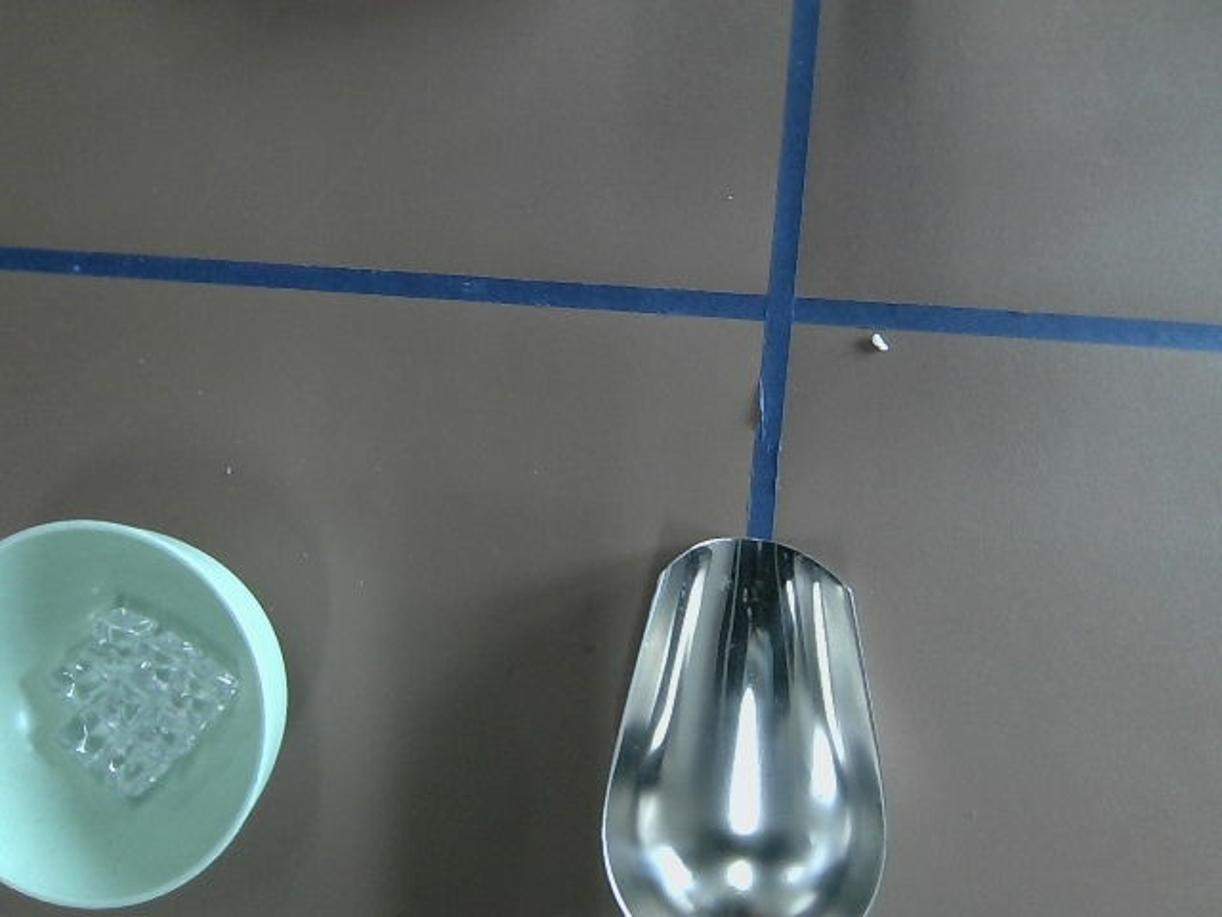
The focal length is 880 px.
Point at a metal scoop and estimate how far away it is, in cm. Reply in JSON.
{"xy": [745, 791], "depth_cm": 31.5}
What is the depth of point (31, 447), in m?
0.368
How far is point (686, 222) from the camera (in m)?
0.343
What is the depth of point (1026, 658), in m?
0.333
